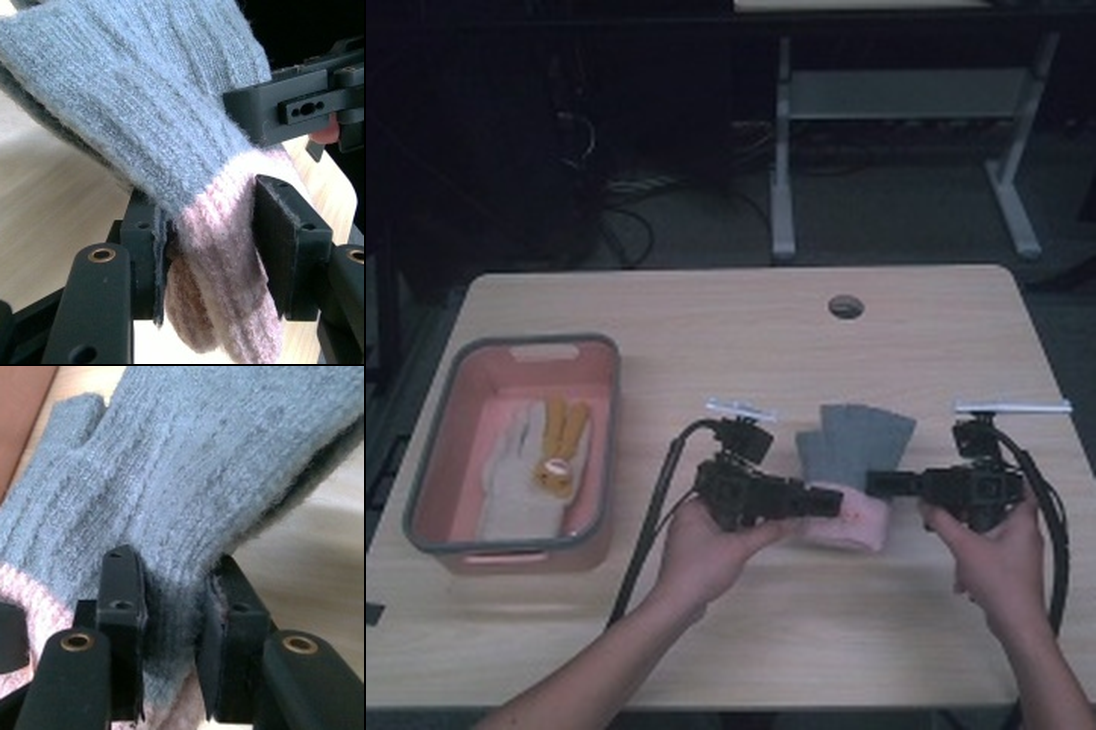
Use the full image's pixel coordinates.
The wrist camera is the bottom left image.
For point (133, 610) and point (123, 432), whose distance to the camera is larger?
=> Point (123, 432).
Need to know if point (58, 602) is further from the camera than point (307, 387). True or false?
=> True.
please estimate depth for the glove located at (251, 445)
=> ~0.089m.
